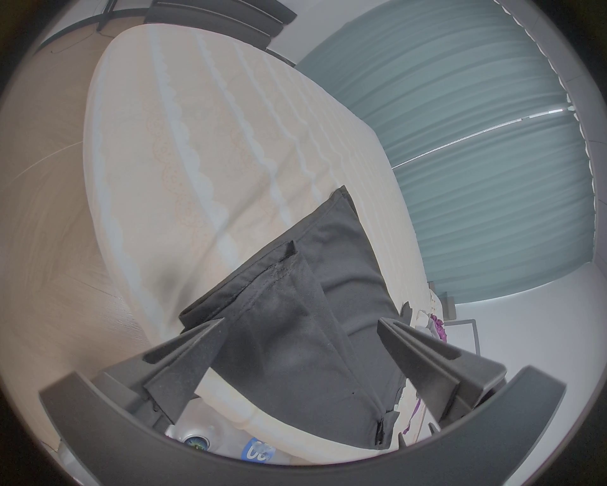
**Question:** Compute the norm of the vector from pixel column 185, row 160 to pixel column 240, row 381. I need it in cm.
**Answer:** 18.6 centimeters.

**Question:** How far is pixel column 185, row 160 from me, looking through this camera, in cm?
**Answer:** 10.9 centimeters.

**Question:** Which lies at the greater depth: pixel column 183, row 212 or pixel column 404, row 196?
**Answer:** Pixel column 404, row 196.

